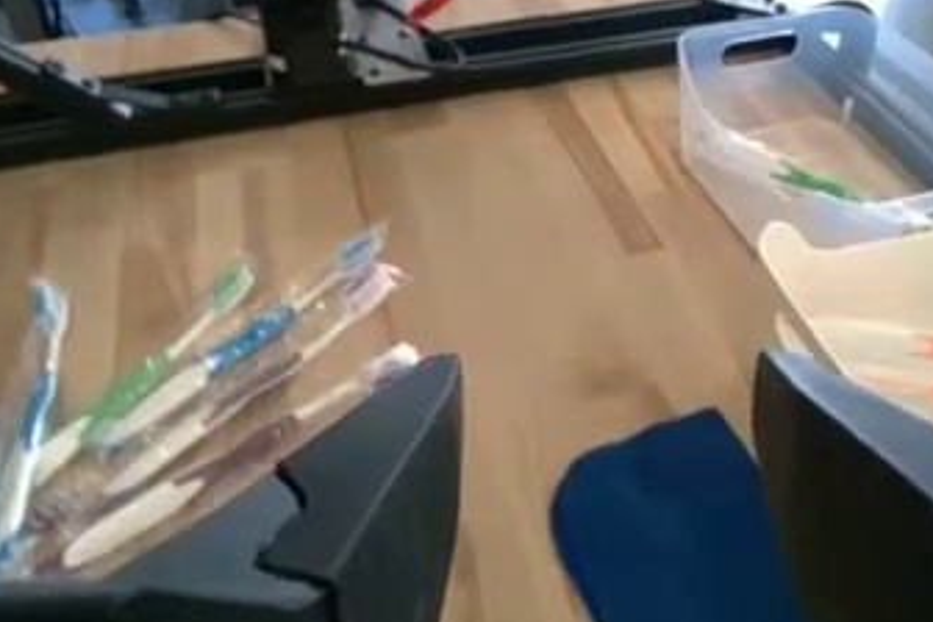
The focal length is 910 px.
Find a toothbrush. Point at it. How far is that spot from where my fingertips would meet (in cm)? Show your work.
Where the fingertips would meet: at (630, 398), depth ≈ 10.9 cm
Toothbrush: at (173, 492), depth ≈ 39.2 cm
Ahead = object depth - fingertip depth = 39.2 - 10.9 = 28.3 cm
Right of the fingertips ≈ -17.1 cm
Down from the fingertips ≈ 9.0 cm
Straight-line distance = √(ahead² + right² + down²) = √(28.3² + (-17.1)² + 9.0²) = 34.3 cm
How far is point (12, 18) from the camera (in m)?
1.505
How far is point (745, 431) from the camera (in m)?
0.425
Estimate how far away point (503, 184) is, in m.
0.581
